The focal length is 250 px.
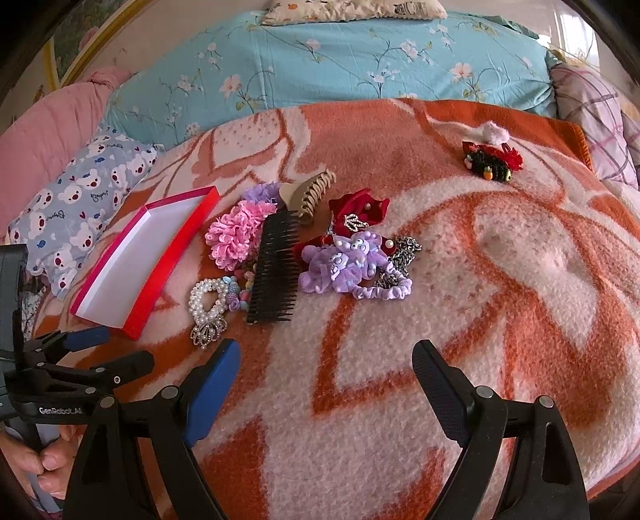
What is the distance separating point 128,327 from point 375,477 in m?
0.27

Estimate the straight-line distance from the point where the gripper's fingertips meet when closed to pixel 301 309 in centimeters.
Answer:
6.6

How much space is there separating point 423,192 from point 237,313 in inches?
9.64

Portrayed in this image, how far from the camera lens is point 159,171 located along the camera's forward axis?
1.799 ft

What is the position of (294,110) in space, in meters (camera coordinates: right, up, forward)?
(-0.068, 0.367, 0.463)

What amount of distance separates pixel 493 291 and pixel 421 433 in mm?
112

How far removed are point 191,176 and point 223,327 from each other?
44.1 centimetres

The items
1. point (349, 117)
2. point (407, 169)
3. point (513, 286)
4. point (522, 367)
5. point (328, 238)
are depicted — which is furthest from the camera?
point (349, 117)

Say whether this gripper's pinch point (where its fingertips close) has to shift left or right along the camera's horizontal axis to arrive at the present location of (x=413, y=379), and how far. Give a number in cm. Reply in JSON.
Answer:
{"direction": "right", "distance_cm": 5.1}

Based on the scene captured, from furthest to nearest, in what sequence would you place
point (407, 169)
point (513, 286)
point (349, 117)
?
point (349, 117), point (407, 169), point (513, 286)

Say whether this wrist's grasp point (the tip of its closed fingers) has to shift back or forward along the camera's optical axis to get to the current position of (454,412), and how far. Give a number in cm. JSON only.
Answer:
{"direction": "back", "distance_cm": 6.4}

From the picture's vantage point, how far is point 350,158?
38.1 centimetres

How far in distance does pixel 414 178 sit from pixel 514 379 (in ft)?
0.87

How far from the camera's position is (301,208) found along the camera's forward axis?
0.931 ft

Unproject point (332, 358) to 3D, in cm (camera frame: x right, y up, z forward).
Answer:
(0.5, -5.4, 15.4)

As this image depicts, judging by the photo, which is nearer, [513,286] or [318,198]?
[513,286]

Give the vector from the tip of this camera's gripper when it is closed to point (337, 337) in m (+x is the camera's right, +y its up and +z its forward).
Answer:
(0.007, -0.006, 0.036)

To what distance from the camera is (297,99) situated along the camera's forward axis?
0.49m

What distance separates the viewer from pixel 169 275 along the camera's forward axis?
0.926 ft

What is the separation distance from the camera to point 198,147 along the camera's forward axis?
0.53 metres

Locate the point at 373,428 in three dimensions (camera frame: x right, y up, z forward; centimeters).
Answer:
(2.7, -8.6, 11.8)

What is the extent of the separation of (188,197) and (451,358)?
1.534ft

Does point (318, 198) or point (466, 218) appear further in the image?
point (318, 198)

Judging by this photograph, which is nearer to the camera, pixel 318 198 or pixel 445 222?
pixel 445 222

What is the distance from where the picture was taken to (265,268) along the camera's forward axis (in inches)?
9.28

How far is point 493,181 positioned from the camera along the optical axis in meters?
0.26

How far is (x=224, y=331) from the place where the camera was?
0.21 meters
